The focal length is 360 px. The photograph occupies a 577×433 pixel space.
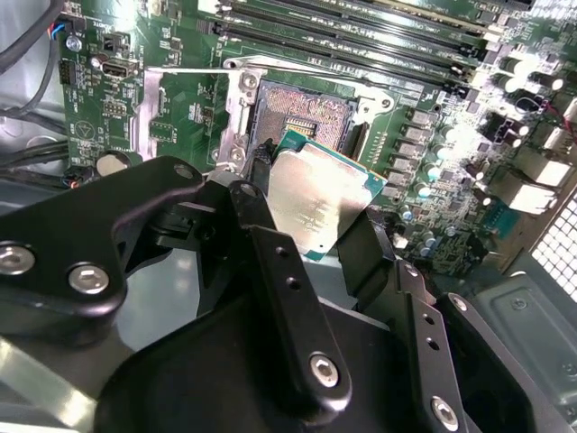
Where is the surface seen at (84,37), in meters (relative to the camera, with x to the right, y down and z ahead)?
(-0.112, -0.098, 0.196)

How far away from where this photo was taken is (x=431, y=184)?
24.4 cm

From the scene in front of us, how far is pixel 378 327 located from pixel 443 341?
17 millimetres

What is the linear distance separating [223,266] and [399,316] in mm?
51

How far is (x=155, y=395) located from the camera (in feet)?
0.19

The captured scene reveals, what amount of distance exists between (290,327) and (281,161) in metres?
0.08

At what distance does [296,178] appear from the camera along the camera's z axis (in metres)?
0.14

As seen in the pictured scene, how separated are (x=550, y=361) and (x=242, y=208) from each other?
0.614 ft

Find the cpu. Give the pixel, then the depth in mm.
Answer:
[317, 203], 149 mm

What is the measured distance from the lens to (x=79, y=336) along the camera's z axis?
0.06 metres

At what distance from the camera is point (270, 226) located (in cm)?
10.1

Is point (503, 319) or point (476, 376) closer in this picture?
point (476, 376)

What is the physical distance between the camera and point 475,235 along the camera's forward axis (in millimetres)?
262

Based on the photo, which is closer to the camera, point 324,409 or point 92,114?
point 324,409

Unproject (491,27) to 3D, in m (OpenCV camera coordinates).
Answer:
(0.105, -0.096, 0.182)

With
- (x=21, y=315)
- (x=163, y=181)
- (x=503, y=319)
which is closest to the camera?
(x=21, y=315)

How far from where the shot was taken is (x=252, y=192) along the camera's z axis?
11.6 centimetres

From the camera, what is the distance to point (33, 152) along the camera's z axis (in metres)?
0.24
